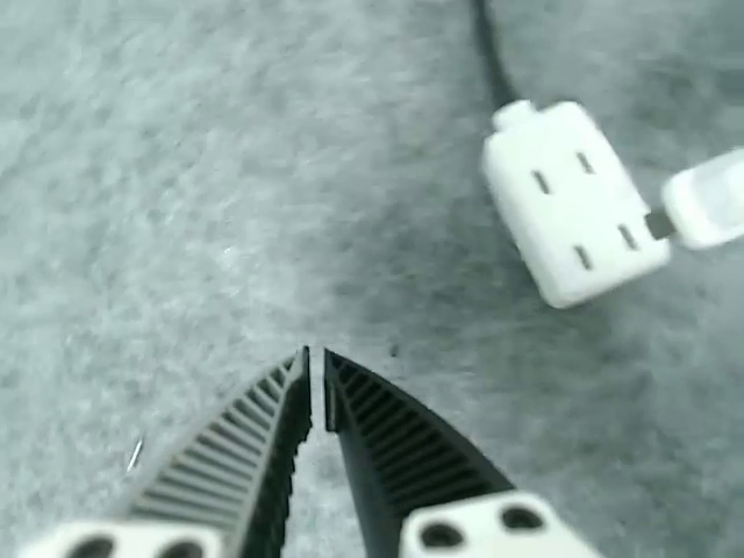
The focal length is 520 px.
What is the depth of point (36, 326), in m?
0.176
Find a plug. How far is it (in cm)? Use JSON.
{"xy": [709, 204], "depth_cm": 12.4}
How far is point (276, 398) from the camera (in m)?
0.103
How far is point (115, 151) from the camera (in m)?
0.174
